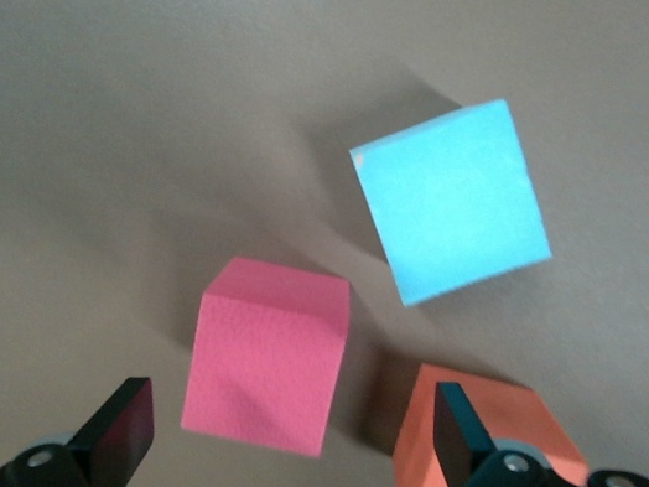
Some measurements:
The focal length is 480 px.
Q1. To get the tool pointing straight at the light blue block at (446,184), which way do I go and by how much? Answer in a sentence.
A1. Getting the TCP in line with the light blue block at (446,184) takes 5.5 centimetres right and 7.5 centimetres up.

Q2. Say the move that gets the fingers lined up with the orange block at (512,410). Answer in a sentence.
A2. To face the orange block at (512,410) head-on, the hand should translate 9.9 centimetres right and 3.1 centimetres down.

Q3. how far do the fingers have to go forward to get to the orange block at (512,410)
Answer in a sentence.
A3. For the fingertips to be even with the orange block at (512,410), the arm must advance 5.8 centimetres.

Q4. How far forward is the light blue block at (446,184), measured from the fingertips along where the gripper points? Answer in a sentence.
A4. To be level with the light blue block at (446,184), the gripper must still advance 2.0 centimetres.

